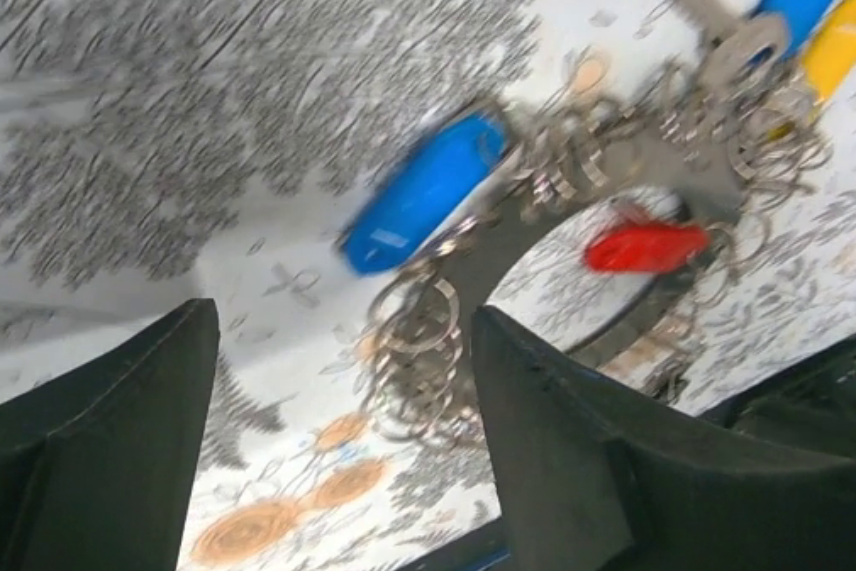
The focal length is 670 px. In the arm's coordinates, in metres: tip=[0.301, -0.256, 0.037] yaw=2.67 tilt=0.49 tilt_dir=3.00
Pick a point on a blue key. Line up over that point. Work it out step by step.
Blue key: pixel (421, 188)
Spot straight below the gripper: (306, 263)
Error right in the image ≈ 0.028 m
Error up in the image ≈ 0.018 m
Image right, in the arm's axes = (cos(yaw), sin(yaw)) = (cos(2.67), sin(2.67)) = (-0.891, 0.454)
Image up, in the arm's axes = (-sin(yaw), cos(yaw)) = (-0.454, -0.891)
Move = error right · image right + error up · image up = 0.028 · (-0.891, 0.454) + 0.018 · (-0.454, -0.891) = (-0.033, -0.003) m
Target = tip + move = (0.301, -0.256) + (-0.033, -0.003) = (0.268, -0.259) m
Distance to move = √((-0.033)² + (-0.003)²) = 0.033 m
Lined up already (within 0.02 m)? 0.033 ≥ 0.02, so no
